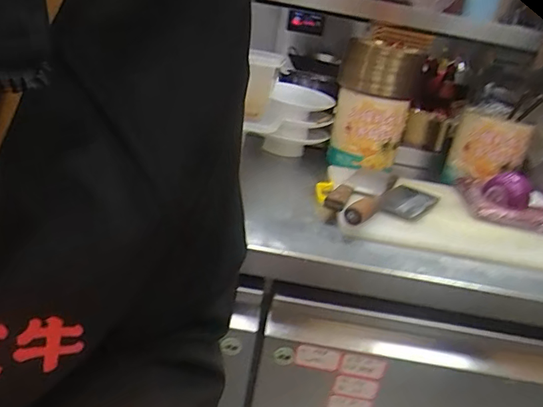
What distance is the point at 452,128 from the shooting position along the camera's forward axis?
1176 mm

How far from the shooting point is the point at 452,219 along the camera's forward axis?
31.17 inches

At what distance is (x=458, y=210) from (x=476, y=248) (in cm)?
17.9

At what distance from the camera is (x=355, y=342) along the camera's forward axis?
67.3 centimetres

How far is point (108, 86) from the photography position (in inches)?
7.49

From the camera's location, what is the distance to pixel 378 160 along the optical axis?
1.069 meters

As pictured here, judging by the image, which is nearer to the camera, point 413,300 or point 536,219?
point 413,300

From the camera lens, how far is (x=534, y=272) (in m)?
0.667

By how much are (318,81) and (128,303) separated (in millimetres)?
1213

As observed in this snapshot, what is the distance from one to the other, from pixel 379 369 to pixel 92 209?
587 mm

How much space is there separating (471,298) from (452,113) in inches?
28.32

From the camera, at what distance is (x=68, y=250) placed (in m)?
0.191

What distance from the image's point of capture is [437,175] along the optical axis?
45.99 inches

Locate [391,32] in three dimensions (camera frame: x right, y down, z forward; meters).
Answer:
(0.270, -0.383, 1.100)

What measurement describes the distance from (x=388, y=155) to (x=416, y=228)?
0.352m

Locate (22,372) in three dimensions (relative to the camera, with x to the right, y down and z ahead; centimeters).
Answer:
(-9.6, 6.5, 18.9)

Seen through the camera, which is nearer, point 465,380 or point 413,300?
point 413,300

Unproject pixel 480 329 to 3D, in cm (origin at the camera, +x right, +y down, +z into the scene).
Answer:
(26.8, 16.2, 63.0)

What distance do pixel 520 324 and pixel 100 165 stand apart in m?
0.613

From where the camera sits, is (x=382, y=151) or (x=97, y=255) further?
(x=382, y=151)

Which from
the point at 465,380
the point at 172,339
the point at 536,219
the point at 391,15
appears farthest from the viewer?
the point at 391,15

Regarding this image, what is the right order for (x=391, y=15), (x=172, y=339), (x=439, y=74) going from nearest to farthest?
(x=172, y=339) → (x=391, y=15) → (x=439, y=74)

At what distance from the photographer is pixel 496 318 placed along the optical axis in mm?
630
